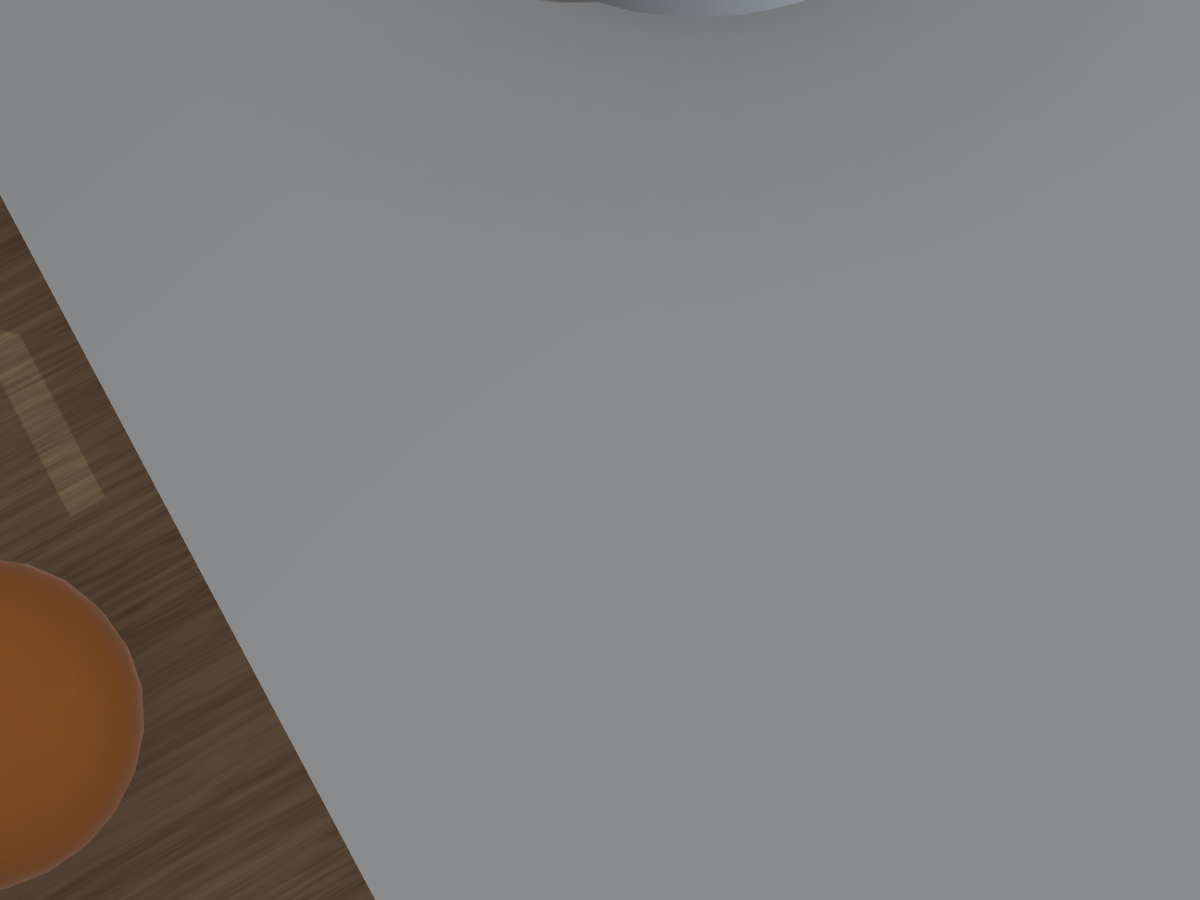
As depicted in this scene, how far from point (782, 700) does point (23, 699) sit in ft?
0.944

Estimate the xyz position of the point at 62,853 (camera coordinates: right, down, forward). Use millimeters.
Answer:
(-129, 97, 502)

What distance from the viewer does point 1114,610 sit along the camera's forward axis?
24.5cm

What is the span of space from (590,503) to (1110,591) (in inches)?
2.45

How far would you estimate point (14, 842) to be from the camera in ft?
1.595

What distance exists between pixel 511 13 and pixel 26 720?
0.891 ft

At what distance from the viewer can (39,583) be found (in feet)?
1.656

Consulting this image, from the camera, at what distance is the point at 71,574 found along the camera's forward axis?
565 millimetres

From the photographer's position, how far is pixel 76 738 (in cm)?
48.8

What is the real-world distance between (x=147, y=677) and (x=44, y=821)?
74 mm

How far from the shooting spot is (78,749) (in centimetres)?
48.9

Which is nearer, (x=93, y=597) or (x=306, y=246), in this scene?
(x=306, y=246)

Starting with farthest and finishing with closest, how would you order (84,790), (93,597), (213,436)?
(93,597), (84,790), (213,436)

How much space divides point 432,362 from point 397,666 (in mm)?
38

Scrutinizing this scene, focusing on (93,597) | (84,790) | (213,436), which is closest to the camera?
(213,436)

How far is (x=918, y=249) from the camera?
0.259 m

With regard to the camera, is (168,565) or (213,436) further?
(168,565)

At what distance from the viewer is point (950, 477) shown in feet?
0.820

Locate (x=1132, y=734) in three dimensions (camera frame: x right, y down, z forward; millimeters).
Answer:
(61, 33, 240)

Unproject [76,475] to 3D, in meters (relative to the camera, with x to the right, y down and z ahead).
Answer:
(-0.144, 0.007, 0.574)

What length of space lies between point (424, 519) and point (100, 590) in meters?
0.338

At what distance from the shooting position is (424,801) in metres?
0.237
